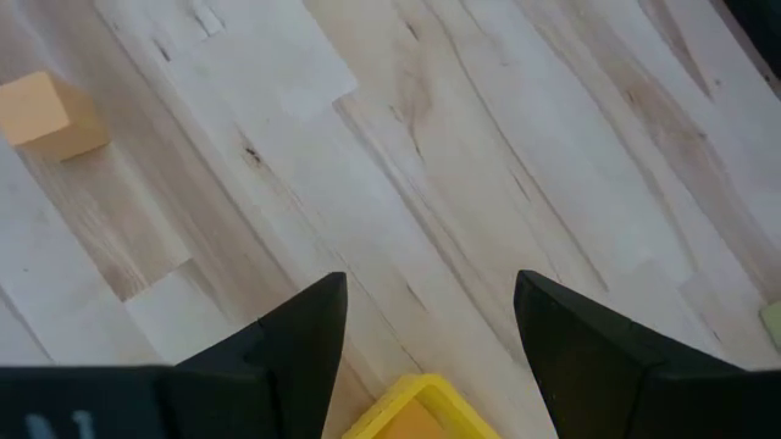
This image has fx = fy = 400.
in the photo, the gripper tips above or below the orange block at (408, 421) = Above.
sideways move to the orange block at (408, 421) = 5 mm left.
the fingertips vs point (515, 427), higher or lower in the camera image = Higher.
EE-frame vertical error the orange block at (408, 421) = 115 mm down.
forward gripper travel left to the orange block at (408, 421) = 61 mm.
